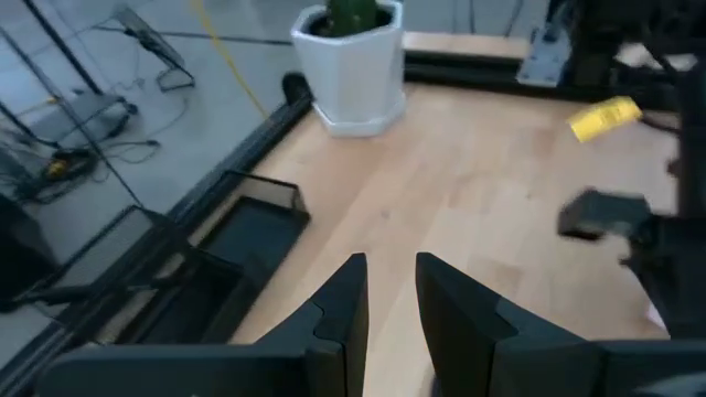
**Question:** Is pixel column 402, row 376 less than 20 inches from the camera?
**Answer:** yes

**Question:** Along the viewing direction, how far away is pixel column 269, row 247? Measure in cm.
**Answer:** about 38.1 centimetres

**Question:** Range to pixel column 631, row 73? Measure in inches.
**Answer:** about 18.0 inches

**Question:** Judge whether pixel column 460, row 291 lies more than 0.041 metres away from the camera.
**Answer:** yes

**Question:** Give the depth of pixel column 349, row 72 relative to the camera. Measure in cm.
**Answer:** about 41.8 centimetres

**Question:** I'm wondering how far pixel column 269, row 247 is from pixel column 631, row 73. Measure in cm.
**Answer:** about 50.4 centimetres

